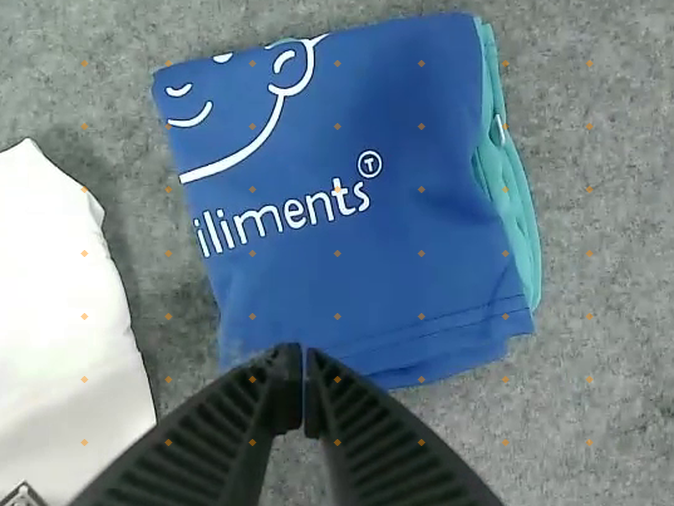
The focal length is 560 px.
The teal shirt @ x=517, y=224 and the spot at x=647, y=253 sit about 9.2 centimetres from each other.
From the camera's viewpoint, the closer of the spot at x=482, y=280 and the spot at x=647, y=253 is the spot at x=482, y=280.
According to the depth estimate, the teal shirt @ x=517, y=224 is 27.8 centimetres from the camera.
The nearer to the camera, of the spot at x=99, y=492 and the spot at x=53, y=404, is the spot at x=99, y=492.
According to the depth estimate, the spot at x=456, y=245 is 26.3 centimetres from the camera.
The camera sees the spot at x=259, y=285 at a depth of 25.4 centimetres.
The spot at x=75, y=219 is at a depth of 28.1 centimetres.
